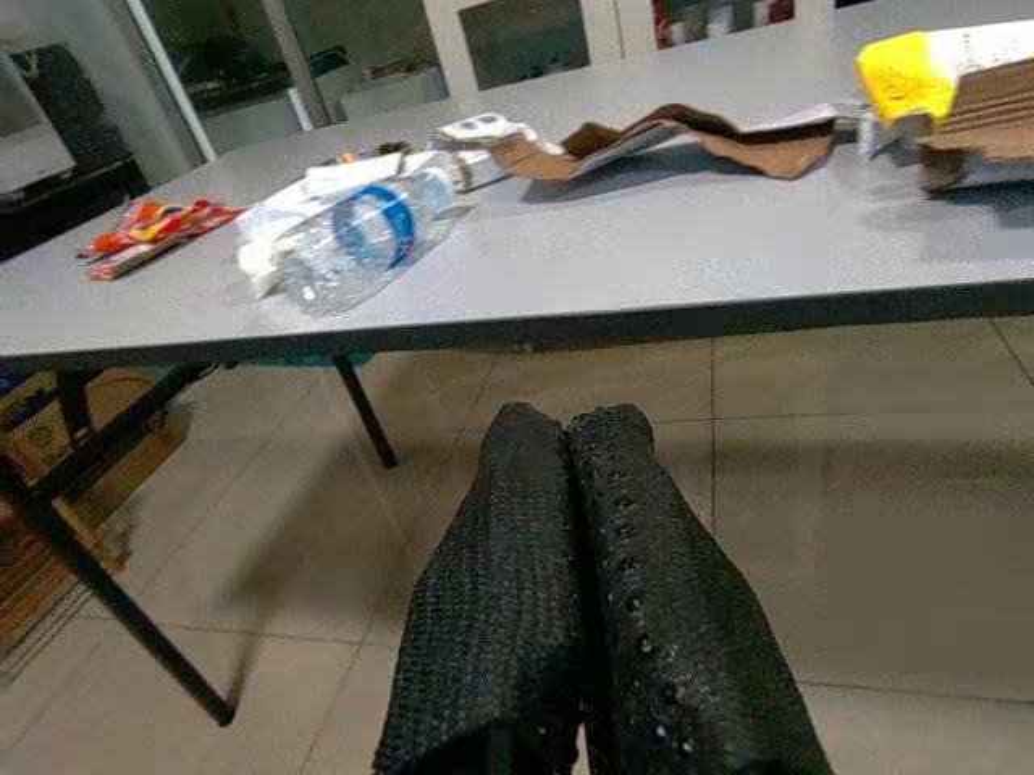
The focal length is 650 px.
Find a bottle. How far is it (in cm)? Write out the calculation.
Location: (343, 254)
Opposite edges: (346, 196), (393, 277)
Span in the image = √((393 - 346)² + (277 - 196)²) = 94 px
True span ≈ 5.9 cm
Distance from the camera = focal length × true span / span in the image = 650 × 5.9 / 94 = 40.8 cm
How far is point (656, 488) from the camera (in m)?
0.074
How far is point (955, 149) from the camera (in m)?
0.280
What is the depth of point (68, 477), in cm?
83.8
